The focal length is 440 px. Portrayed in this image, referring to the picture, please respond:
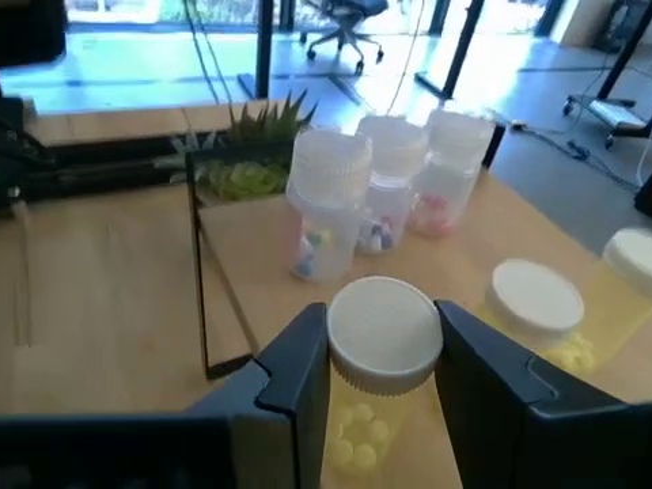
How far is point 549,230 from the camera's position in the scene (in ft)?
0.856

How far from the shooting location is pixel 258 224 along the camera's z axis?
22.4 centimetres

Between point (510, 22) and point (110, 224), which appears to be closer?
point (110, 224)

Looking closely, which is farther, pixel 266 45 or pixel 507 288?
pixel 266 45

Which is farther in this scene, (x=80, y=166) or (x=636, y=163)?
(x=636, y=163)

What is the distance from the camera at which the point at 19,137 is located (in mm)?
436

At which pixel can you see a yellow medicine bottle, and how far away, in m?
(374, 367), 0.085 m

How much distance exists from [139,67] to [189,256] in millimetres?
2805

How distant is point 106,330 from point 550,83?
13.207 feet

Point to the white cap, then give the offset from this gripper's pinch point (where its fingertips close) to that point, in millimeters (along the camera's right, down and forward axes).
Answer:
[376, 326], offset (-4, -2, -18)

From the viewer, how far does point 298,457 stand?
0.207 ft

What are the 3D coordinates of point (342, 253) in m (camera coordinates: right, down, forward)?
(0.008, 0.004, 0.194)

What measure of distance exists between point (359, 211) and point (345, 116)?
2574 mm

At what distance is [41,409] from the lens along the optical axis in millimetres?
284

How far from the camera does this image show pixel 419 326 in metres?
0.092

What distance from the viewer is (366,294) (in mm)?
97

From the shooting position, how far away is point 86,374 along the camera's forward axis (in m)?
0.305

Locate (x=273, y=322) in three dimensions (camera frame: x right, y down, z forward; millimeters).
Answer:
(-21, 32, 179)

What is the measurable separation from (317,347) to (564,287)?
8.5 centimetres
